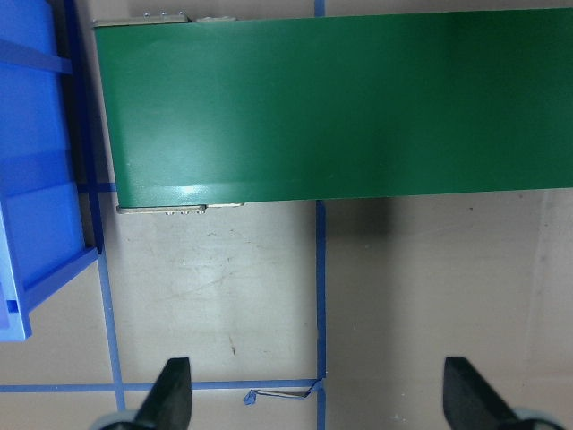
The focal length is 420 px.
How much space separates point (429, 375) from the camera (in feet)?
1.64

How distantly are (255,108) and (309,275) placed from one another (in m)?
0.20

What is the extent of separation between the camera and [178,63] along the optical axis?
0.36m

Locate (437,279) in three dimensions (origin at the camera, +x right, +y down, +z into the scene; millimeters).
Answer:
(161, 72, 470)

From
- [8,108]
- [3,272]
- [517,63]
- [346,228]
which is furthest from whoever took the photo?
[346,228]

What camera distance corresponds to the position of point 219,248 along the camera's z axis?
45.9 centimetres

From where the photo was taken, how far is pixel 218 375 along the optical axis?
49.5cm

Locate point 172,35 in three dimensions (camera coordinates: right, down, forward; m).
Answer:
(-0.102, -0.151, 0.351)

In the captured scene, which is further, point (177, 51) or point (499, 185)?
point (499, 185)

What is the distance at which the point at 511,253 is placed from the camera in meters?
0.46

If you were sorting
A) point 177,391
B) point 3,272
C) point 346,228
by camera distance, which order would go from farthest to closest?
1. point 346,228
2. point 3,272
3. point 177,391

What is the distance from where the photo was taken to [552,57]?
355 mm

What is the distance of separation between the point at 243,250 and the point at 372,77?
224 mm

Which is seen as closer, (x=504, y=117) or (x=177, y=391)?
(x=177, y=391)

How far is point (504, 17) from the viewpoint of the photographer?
1.151 ft

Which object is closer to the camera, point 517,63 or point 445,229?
point 517,63

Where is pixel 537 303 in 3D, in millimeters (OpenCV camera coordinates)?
(280, 101, 478)

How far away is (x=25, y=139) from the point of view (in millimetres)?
353

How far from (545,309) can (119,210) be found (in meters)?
0.47

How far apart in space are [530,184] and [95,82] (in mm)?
427

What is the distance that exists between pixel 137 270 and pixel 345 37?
1.062ft

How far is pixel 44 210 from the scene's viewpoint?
1.243 ft

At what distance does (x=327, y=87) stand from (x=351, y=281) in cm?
21.7
